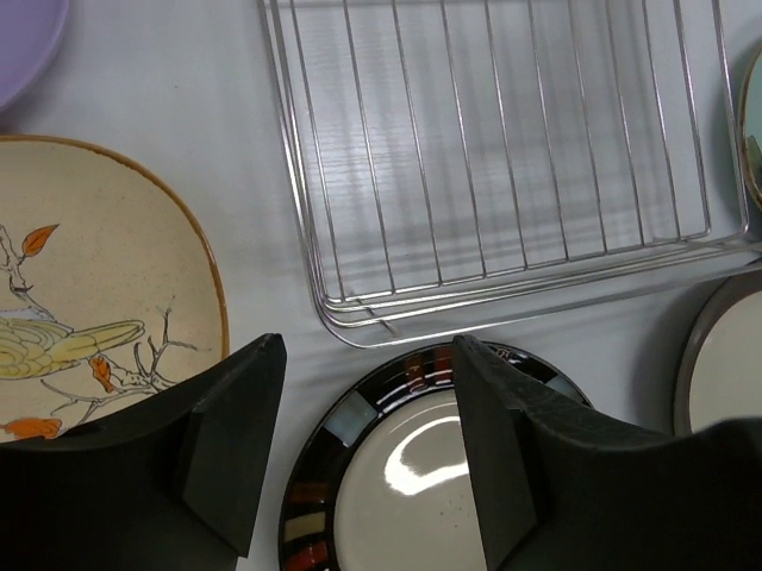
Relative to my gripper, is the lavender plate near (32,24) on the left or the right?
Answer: Left!
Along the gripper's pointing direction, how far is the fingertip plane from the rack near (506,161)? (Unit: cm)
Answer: The rack near (506,161) is 18.6 cm ahead.
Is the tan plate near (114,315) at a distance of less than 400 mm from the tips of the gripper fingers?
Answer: yes
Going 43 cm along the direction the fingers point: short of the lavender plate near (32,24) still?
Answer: no
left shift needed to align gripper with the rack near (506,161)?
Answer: no
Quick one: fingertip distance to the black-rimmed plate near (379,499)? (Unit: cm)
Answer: Approximately 17.7 cm.
